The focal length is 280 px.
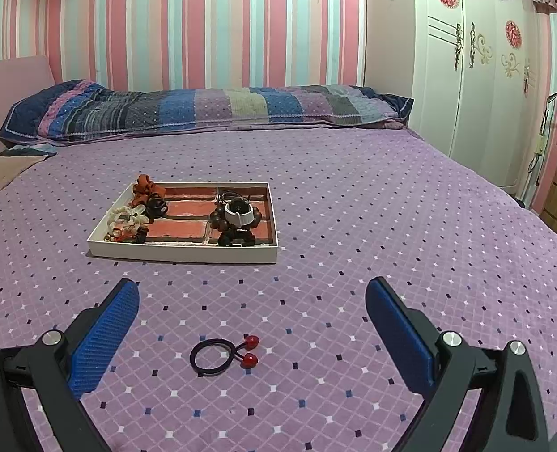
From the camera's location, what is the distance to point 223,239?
0.456m

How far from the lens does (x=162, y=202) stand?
52.3cm

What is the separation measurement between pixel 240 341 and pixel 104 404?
0.179 meters

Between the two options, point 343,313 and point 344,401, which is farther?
point 343,313

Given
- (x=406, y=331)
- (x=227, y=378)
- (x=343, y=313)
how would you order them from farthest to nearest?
(x=343, y=313)
(x=227, y=378)
(x=406, y=331)

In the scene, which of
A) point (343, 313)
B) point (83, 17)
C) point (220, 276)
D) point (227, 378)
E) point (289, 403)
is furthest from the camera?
point (83, 17)

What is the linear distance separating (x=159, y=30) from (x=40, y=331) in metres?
1.779

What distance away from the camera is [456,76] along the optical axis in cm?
120.4

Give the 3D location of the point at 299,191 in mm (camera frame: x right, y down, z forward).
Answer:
(51, -84, 664)

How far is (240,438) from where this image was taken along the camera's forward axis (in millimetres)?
206

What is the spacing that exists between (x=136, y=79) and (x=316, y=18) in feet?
4.175

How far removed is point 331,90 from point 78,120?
1380 millimetres

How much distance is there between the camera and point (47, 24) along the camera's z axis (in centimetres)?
99.9

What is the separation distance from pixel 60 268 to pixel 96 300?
0.121 metres

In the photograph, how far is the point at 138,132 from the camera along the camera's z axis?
103.4cm

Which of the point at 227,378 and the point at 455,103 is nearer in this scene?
the point at 227,378

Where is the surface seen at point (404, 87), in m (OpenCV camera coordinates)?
(0.727, -0.748, 1.297)

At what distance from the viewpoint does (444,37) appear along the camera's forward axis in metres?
1.072

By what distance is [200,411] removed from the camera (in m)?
0.226

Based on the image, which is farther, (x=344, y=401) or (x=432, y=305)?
(x=432, y=305)

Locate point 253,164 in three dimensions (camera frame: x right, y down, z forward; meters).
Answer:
(-0.071, -0.180, 0.791)

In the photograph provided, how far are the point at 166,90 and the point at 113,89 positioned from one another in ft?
1.397

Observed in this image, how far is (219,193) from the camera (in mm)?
618
